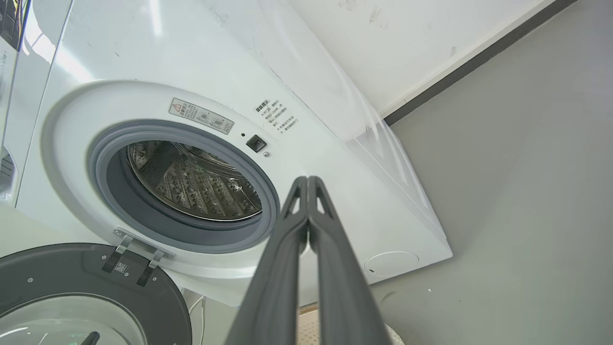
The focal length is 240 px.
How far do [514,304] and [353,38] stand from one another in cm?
78.8

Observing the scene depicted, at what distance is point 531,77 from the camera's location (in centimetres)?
62.5

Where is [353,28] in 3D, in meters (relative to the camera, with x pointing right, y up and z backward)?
(0.154, 0.450, -0.747)

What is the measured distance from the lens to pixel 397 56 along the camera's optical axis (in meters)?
0.790

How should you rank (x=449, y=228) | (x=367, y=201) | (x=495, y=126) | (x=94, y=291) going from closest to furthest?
(x=367, y=201) → (x=94, y=291) → (x=449, y=228) → (x=495, y=126)

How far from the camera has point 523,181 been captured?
498 mm

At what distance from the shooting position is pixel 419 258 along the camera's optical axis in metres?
0.496

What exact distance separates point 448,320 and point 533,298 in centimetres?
14.9

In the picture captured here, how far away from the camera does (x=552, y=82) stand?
0.571 metres

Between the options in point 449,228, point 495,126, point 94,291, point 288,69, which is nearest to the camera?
point 288,69

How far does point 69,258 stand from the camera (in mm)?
438

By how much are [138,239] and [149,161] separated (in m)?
0.189

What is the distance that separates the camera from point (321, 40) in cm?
78.0

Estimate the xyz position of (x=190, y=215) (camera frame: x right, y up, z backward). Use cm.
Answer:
(-29.2, -11.7, -60.2)

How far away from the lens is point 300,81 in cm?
31.4

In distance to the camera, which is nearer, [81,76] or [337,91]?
[81,76]

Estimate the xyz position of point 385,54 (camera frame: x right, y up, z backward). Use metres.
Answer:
(0.271, 0.386, -0.792)

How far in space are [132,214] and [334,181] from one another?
0.425 m

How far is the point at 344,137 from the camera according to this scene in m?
0.333

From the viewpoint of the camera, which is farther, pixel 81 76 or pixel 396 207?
pixel 396 207

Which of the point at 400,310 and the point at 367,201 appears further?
the point at 400,310

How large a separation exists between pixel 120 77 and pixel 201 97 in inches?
3.60

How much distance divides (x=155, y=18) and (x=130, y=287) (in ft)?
1.720
